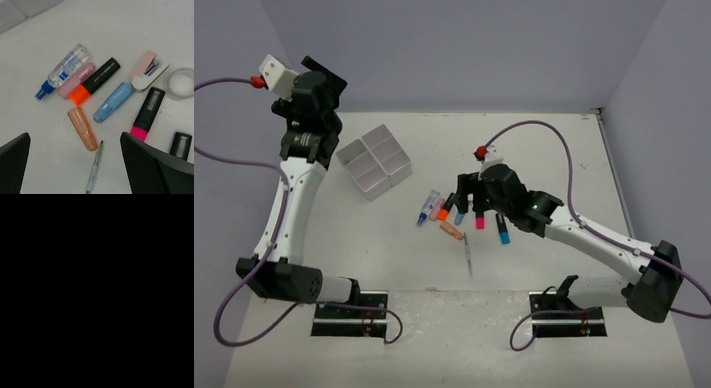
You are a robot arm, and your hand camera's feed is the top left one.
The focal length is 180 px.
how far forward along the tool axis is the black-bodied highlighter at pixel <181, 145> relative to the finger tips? approximately 5.3 cm
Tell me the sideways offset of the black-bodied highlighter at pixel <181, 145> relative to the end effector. right 16.3 cm
